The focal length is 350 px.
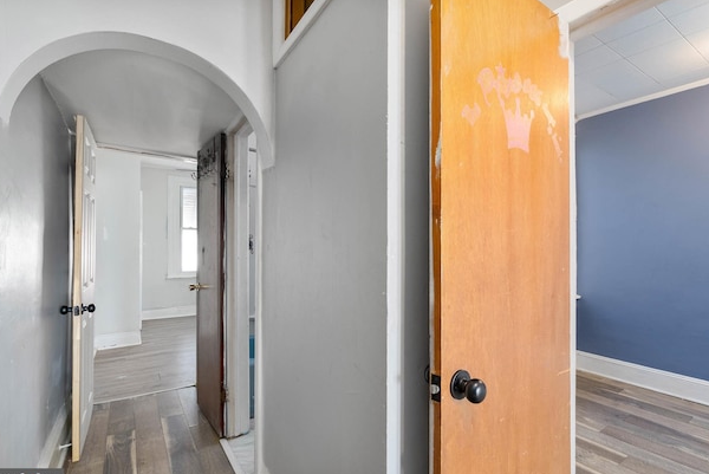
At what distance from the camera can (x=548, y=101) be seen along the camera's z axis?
1.13 m

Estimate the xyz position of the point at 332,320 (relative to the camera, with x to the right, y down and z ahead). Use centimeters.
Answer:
(-7, 29, 119)

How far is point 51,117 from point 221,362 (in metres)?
1.81

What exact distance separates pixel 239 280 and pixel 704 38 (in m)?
3.47

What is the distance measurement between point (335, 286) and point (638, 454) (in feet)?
7.71

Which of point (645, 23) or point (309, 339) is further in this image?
point (645, 23)

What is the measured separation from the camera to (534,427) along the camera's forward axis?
41.1 inches

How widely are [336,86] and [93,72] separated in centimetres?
152

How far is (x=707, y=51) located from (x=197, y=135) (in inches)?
148

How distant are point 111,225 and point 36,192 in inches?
119

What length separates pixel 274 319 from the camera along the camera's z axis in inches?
65.0

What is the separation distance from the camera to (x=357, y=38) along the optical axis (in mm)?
1085

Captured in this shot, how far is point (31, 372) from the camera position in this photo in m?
1.68

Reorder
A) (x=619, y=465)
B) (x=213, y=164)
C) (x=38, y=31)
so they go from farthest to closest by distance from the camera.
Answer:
(x=213, y=164), (x=619, y=465), (x=38, y=31)

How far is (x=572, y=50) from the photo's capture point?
1264mm

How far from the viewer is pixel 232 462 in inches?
82.9

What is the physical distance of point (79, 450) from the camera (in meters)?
2.11

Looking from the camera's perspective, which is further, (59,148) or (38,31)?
(59,148)

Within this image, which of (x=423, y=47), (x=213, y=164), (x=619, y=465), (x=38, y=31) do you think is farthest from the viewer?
(x=213, y=164)

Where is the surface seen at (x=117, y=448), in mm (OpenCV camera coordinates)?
(-1525, 1363, 2250)

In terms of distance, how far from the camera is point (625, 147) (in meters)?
3.15

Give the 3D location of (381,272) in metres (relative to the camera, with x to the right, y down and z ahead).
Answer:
(0.07, 0.10, 0.95)

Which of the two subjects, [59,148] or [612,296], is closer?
[59,148]
